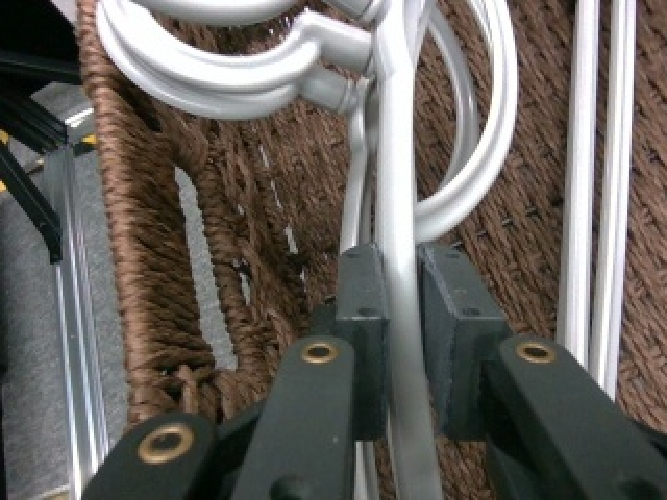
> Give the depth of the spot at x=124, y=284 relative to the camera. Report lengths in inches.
I'd say 4.1 inches.
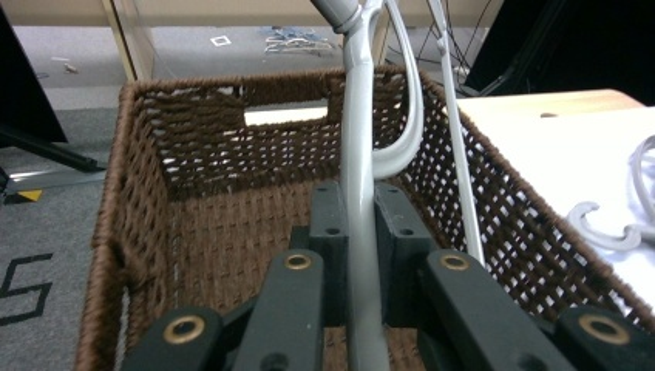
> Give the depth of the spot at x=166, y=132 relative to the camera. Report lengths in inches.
I'd say 11.4 inches.
